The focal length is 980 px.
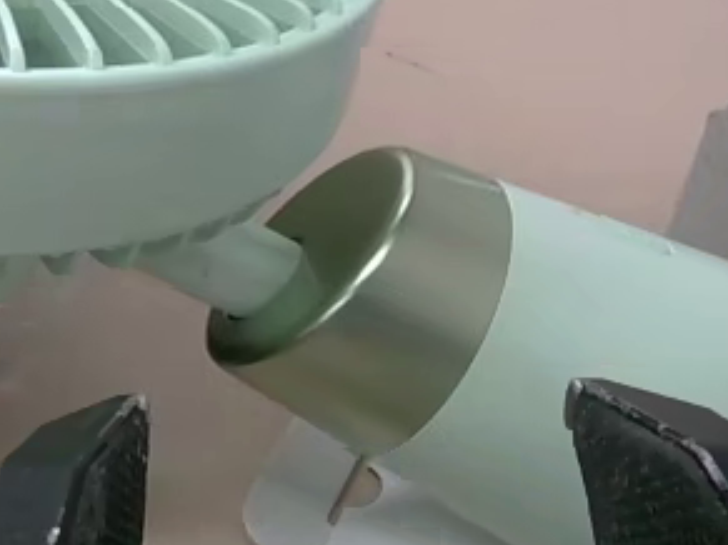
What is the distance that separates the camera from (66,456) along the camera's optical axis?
0.08 meters

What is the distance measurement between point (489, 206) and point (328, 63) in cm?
6.0

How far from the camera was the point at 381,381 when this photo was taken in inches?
6.89

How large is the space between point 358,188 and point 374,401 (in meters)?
0.04

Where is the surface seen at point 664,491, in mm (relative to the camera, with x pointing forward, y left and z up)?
(82, -25, -18)

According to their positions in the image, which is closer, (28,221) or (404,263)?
(28,221)

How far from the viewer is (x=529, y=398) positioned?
0.18 metres

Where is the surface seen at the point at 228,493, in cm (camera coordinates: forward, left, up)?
(23.9, 3.4, -5.5)

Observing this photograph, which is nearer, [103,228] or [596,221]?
[103,228]

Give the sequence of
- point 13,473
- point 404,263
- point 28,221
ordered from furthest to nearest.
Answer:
point 404,263 → point 28,221 → point 13,473

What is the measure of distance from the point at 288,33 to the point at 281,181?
0.02m

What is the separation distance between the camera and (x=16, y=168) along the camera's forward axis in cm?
10.5

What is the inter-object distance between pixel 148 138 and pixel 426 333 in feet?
0.24

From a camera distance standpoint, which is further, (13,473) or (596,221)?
(596,221)

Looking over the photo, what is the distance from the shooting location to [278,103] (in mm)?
128

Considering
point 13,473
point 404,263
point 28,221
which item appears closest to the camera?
point 13,473

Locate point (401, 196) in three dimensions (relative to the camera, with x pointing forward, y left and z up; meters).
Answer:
(0.178, -0.006, 0.013)

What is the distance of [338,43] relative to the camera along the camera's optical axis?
136mm

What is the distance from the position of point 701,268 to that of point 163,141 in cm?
13.0

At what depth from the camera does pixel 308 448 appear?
25.4 cm

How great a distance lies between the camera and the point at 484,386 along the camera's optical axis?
17.7cm

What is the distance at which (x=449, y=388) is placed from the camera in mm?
176

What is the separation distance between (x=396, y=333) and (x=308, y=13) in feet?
0.20
